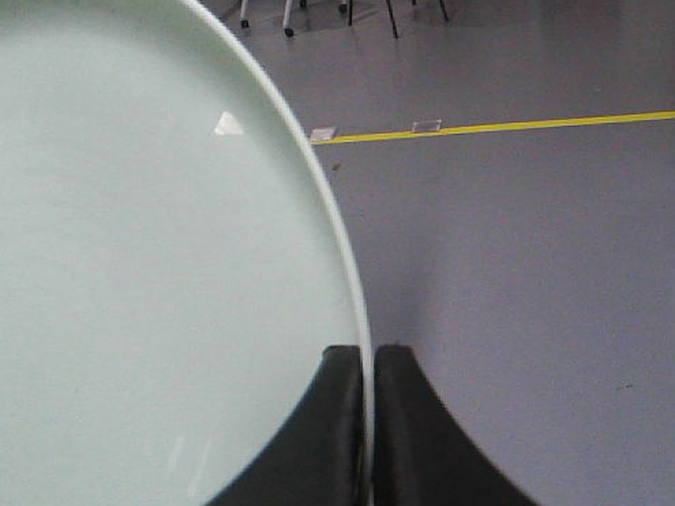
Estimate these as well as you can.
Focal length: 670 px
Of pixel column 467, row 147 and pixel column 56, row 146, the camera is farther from pixel column 467, row 147.
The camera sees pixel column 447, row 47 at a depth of 3.42 metres.
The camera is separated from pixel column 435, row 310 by 1.74 metres.
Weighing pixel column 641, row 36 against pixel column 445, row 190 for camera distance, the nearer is pixel column 445, row 190.
